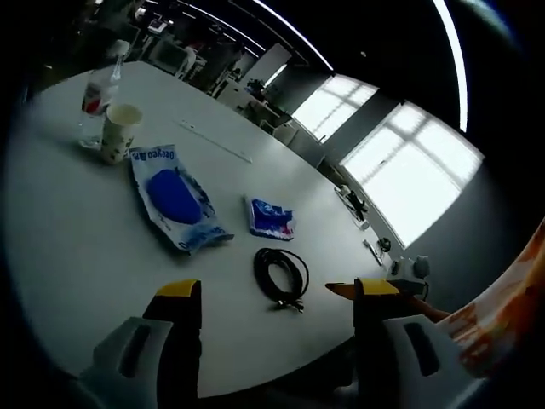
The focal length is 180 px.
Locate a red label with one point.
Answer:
(95,94)

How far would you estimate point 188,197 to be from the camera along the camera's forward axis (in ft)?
0.888

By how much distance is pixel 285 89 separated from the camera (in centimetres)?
517.7

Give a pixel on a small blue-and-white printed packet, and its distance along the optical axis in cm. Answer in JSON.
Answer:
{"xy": [271, 216], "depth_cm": 39.7}

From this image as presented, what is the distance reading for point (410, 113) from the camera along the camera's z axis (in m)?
2.136

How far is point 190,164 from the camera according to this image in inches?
13.68

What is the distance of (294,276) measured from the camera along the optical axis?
1.077 ft

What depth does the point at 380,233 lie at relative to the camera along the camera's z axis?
6.837 ft

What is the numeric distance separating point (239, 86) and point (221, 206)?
3.151m

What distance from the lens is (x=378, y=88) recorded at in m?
2.691

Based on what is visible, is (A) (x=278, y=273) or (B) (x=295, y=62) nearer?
(A) (x=278, y=273)

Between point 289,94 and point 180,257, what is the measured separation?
19.454 feet

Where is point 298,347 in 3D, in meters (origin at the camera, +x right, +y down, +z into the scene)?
(0.032, 0.226, 0.213)

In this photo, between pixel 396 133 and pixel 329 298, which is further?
pixel 396 133

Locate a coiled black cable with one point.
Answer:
(281,274)

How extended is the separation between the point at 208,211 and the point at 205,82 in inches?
106.73

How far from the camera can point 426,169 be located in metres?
1.824

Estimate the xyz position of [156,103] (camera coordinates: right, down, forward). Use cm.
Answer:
(-37.6, -30.6, 39.5)

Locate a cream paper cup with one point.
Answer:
(118,132)

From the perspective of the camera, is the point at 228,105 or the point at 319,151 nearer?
the point at 319,151

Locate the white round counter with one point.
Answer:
(77, 256)

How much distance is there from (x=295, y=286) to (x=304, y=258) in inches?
4.29
